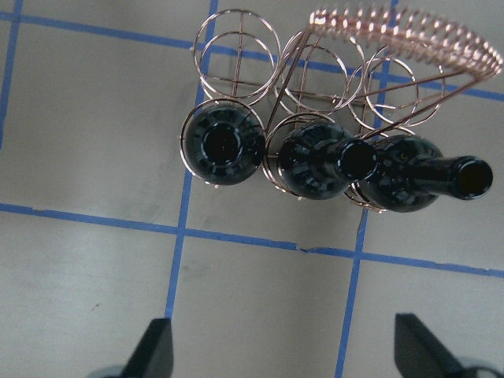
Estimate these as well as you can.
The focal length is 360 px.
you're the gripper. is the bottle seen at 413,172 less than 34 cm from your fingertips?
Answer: Yes.
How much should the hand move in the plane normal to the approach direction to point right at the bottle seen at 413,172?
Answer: Right 11.4 cm and up 6.0 cm.
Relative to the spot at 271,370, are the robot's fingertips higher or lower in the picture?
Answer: Higher.
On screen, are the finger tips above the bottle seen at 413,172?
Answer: No.
